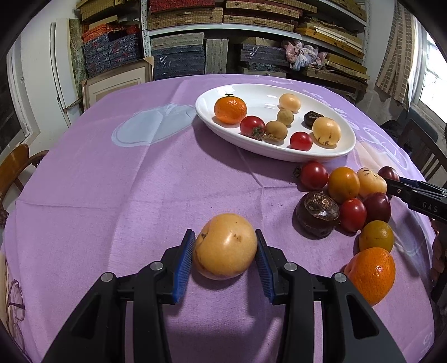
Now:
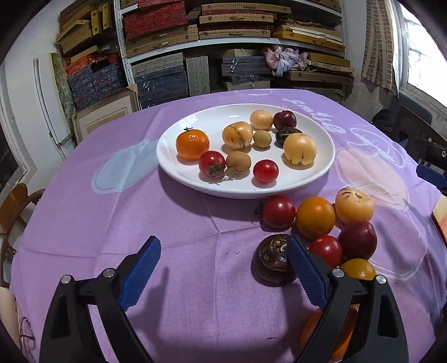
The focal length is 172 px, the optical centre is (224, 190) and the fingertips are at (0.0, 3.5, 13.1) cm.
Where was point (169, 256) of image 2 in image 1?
[211, 205]
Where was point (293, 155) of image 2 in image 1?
[322, 134]
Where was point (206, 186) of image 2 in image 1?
[256, 143]
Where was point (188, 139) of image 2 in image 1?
[229, 103]
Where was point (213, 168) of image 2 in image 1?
[256, 130]
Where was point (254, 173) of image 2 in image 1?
[290, 142]
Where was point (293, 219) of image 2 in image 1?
[325, 184]
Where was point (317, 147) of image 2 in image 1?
[341, 133]
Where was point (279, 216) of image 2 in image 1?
[315, 178]
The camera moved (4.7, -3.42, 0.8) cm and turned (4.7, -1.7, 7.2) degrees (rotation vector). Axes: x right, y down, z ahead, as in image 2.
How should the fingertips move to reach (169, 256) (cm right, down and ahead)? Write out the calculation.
In image 1: (211, 205)
Lens distortion: too large to triangulate
Estimated depth ~ 14.6 cm
Right of the camera ~ -5.1 cm
Down from the camera ~ 6.2 cm
Offset = (right, down, depth) - fingertips = (-5.1, 6.2, 14.6) - (0.0, 3.5, 13.1) = (-5.1, 2.7, 1.5) cm
Would the fingertips close on that exact spot? no
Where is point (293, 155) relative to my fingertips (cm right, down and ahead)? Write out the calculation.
In image 1: (322, 134)
Lens distortion: too large to triangulate
Estimated depth ~ 19.5 cm
Right of the camera ~ 8.5 cm
Down from the camera ~ -4.3 cm
Offset = (right, down, depth) - fingertips = (8.5, -4.3, 19.5) - (0.0, 3.5, 13.1) = (8.5, -7.8, 6.4) cm
Would the fingertips close on that exact spot? no
